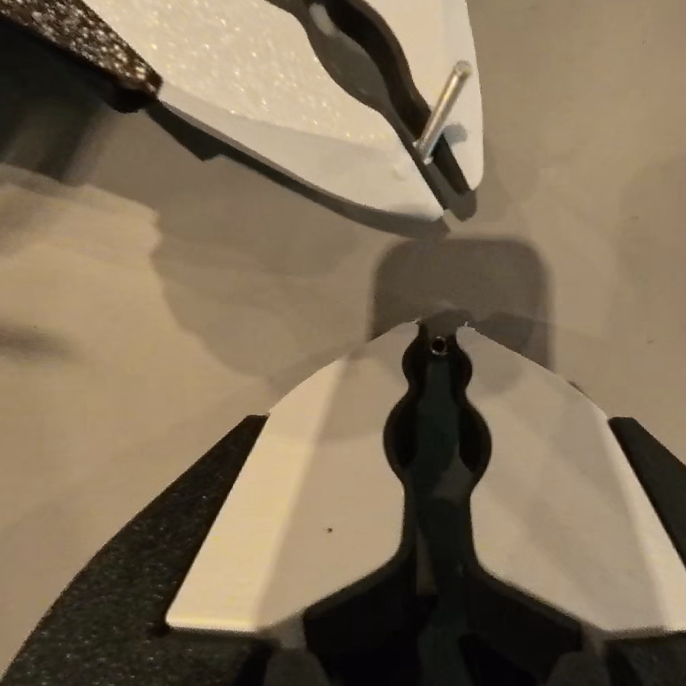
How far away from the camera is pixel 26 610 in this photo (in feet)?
0.447

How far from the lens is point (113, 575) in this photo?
0.238 ft

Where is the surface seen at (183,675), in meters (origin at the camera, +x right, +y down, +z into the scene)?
(-0.016, 0.035, 0.060)

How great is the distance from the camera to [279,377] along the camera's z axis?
147 millimetres

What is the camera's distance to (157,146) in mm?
173

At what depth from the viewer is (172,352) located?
15.2 centimetres

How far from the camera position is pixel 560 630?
5.8 cm

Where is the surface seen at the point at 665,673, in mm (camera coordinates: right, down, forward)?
(34, 35, 50)

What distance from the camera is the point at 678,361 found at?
0.136 m

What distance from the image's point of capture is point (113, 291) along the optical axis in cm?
16.0

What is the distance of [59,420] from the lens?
15.0 cm

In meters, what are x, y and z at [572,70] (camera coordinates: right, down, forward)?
(0.074, -0.086, 0.168)
